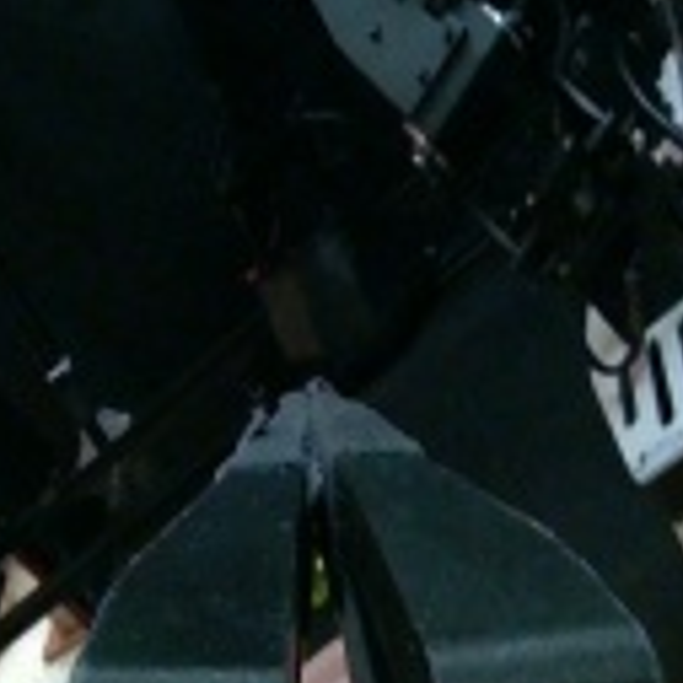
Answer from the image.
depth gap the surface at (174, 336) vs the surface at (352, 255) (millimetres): 218
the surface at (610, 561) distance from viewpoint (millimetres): 512
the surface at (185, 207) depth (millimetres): 982
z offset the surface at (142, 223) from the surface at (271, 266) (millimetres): 169
